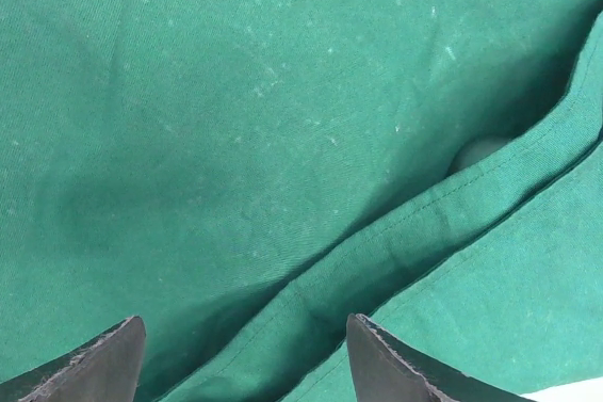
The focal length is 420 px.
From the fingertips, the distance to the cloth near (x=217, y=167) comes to 8 centimeters.
